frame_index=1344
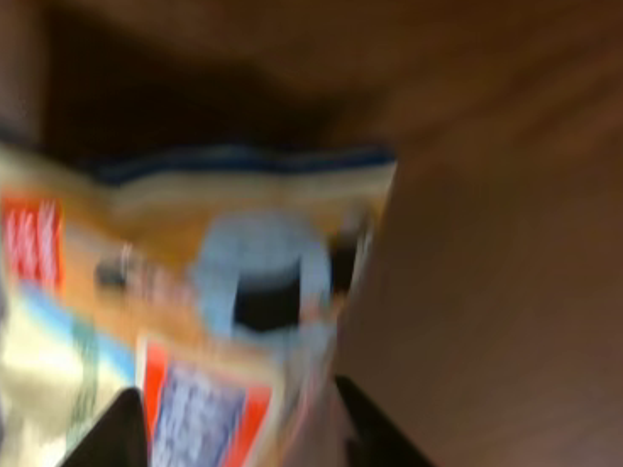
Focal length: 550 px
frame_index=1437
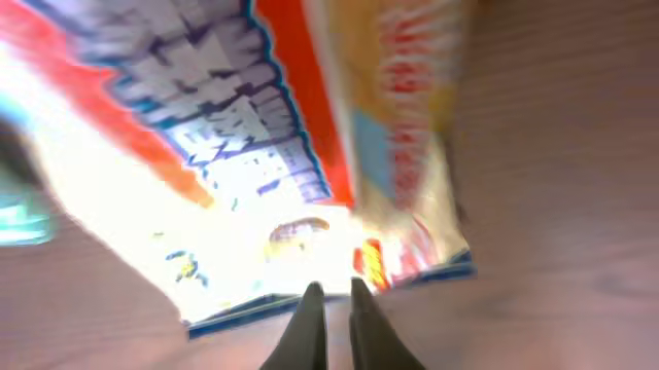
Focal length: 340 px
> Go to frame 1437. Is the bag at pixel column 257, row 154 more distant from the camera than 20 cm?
no
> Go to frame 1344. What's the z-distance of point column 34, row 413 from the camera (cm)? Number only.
19.3
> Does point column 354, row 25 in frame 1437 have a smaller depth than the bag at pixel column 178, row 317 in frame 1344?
yes
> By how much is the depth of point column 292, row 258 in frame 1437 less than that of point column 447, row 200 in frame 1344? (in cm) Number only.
8.9
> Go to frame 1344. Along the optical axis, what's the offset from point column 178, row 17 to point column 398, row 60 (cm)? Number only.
3.3
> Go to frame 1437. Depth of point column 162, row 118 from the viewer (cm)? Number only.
11.0
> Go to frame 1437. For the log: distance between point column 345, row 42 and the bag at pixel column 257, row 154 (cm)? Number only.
4.9
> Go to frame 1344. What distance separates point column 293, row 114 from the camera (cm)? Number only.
20.6
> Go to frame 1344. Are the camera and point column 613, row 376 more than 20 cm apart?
yes
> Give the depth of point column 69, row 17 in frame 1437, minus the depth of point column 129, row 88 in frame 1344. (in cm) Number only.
-9.6
